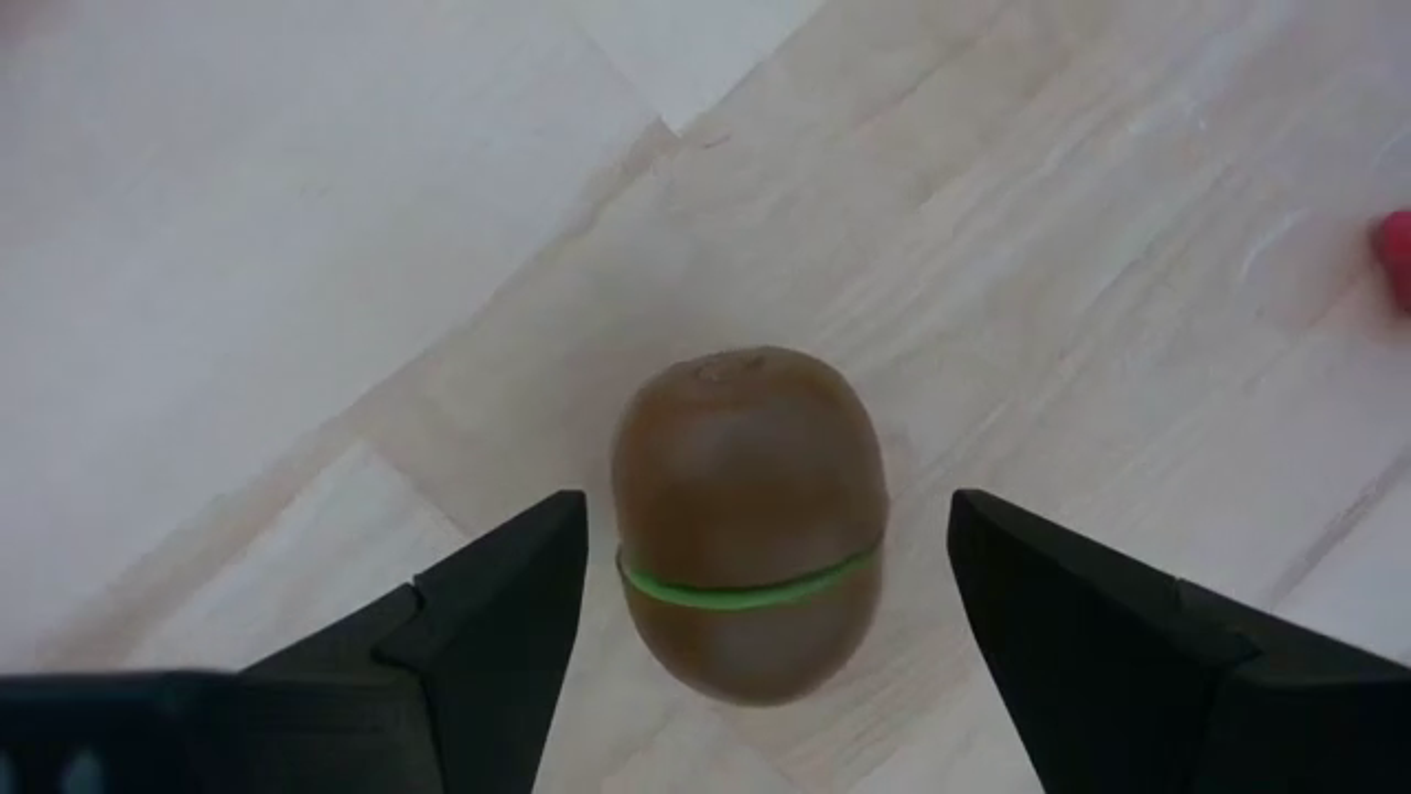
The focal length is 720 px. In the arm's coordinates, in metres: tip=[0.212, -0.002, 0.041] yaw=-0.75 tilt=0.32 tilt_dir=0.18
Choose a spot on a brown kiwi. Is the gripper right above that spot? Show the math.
Brown kiwi: at (750, 550)
Where the gripper would land: (763, 516)
Gap right in the image ≈ -0.002 m
Gap up in the image ≈ -0.006 m
Image right, in the arm's axes = (cos(yaw), sin(yaw)) = (cos(-0.75), sin(-0.75)) = (0.732, -0.682)
Image up, in the arm's axes = (-sin(yaw), cos(yaw)) = (0.682, 0.732)
Move = gap right · image right + gap up · image up = -0.002 · (0.732, -0.682) + (-0.006) · (0.682, 0.732) = (-0.006, -0.003) m
New position = tip + move = (0.212, -0.002) + (-0.006, -0.003) = (0.206, -0.005) m
Distance to move = √((-0.006)² + (-0.003)²) = 0.007 m
Lined up (within 0.02 m)? 0.007 < 0.02, so yes
